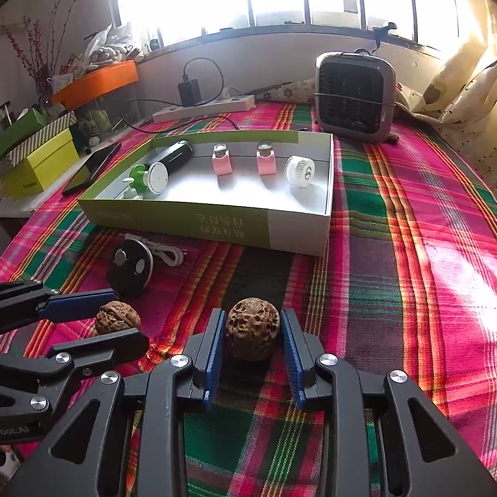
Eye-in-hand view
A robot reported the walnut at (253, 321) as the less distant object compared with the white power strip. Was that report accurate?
Yes.
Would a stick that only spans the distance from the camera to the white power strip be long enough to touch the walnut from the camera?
Yes.
